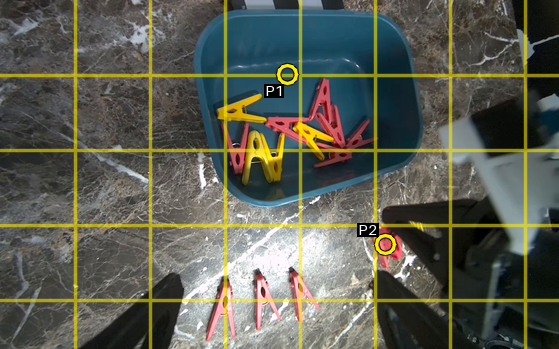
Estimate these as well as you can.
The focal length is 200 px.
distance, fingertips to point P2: 0.251 m
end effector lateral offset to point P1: right: 0.017 m
